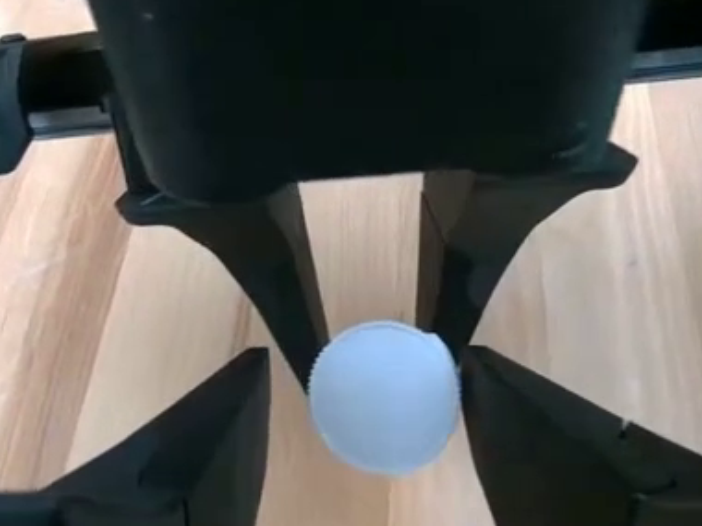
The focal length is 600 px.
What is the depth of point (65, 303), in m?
0.196
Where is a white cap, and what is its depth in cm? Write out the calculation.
Location: (383, 386)
Endpoints: (384, 322), (384, 473)
Apparent size = 473 - 322 = 151 px
Physical size ~ 2.5 cm
Depth = focal length * physical size / apparent size = 600 * 2.5 / 151 = 9.9 cm
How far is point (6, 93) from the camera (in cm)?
9.8
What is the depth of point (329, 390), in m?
0.102
